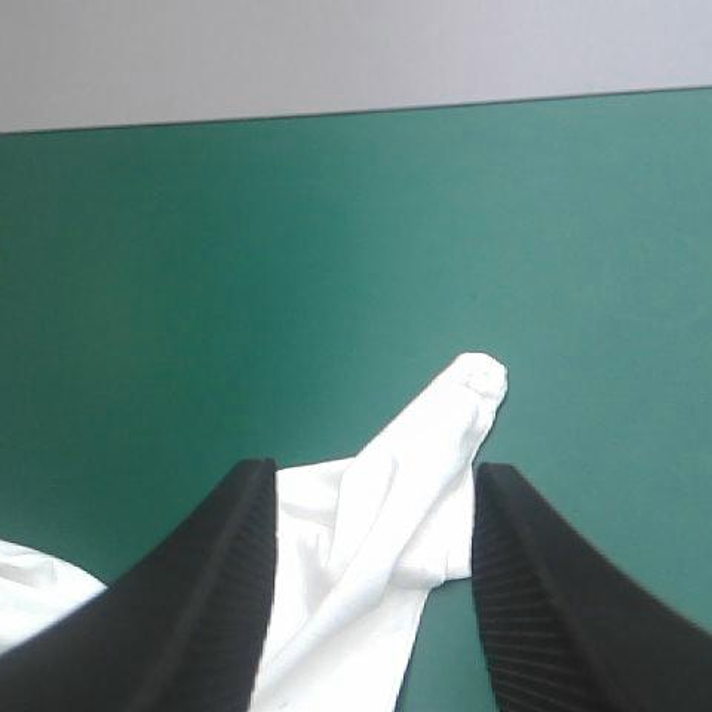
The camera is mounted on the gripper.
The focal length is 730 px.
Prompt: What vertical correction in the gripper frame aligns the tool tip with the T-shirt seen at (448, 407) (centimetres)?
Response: down: 11.7 cm

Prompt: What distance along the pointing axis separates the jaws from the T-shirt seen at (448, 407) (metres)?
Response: about 0.264 m

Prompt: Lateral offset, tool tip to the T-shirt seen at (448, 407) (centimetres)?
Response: right: 4.4 cm

